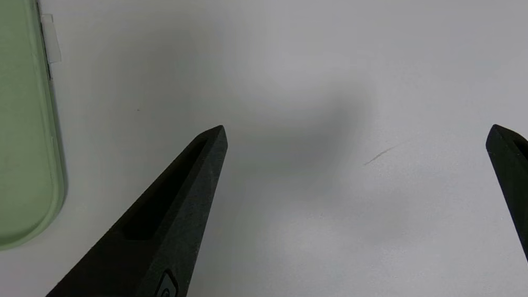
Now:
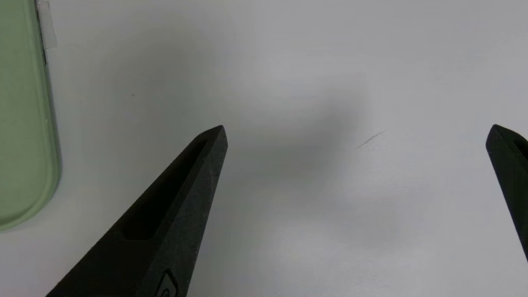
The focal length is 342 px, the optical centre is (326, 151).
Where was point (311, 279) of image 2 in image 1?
[315, 295]
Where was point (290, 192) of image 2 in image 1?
[295, 208]
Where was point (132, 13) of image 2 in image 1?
[136, 26]
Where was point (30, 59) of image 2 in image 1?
[35, 74]
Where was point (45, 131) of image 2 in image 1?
[51, 147]
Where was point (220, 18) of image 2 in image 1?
[225, 31]
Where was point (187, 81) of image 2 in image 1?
[192, 96]
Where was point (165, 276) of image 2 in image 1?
on the gripper
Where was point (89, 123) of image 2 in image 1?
[94, 138]
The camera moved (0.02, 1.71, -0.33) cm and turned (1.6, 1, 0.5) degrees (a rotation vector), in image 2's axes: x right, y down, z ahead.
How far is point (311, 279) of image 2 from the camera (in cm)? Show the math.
In image 1: (315, 295)
Lens distortion: small
Corrected for the turn = (315, 295) rotated by (-1.6, -1, -0.5) degrees = (310, 307)
Disparity in y = 307 - 279 = 28 px
Pixels from centre = 307 - 151 = 156 px
Depth = (focal length * move down - pixels from centre * move ahead) / disparity = (342 * 1.71 - 156 * (-0.33)) / 28 = (584.82 - (-51.48)) / 28 = 636.3 / 28 = 22.7 cm
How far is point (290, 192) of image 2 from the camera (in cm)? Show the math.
In image 1: (295, 208)
Lens distortion: small
Corrected for the turn = (295, 208) rotated by (-1.6, -1, -0.5) degrees = (289, 218)
Disparity in y = 218 - 192 = 26 px
Pixels from centre = 218 - 151 = 67 px
Depth = (focal length * move down - pixels from centre * move ahead) / disparity = (342 * 1.71 - 67 * (-0.33)) / 26 = (584.82 - (-22.11)) / 26 = 606.93 / 26 = 23.3 cm
